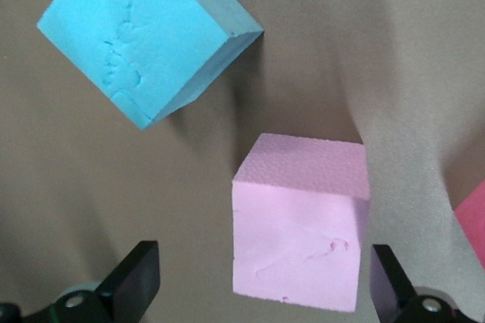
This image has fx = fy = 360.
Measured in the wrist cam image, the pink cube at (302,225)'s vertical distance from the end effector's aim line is 2 cm up.
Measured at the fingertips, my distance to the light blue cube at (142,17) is 12 cm.
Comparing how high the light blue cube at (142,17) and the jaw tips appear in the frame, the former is higher.
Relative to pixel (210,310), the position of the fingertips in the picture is higher.
